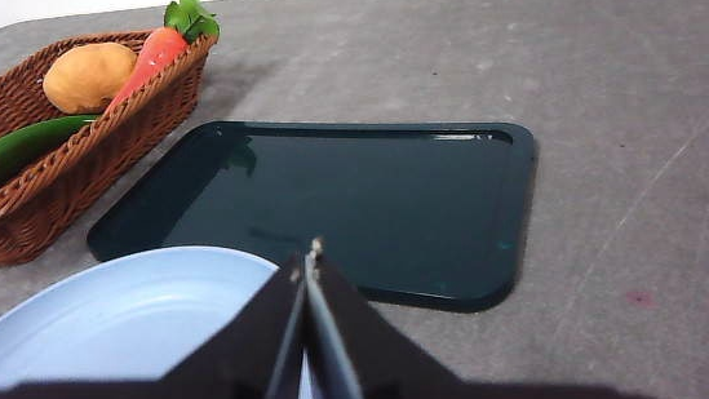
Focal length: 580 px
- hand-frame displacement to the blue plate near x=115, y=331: left: 10.3 cm; down: 13.0 cm; forward: 15.6 cm
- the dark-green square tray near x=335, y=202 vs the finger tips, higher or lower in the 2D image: higher
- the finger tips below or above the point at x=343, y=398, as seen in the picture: above
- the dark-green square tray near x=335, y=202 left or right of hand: right
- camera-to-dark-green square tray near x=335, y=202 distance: 36.3 cm
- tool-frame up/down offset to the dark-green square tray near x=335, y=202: down: 8.6 cm
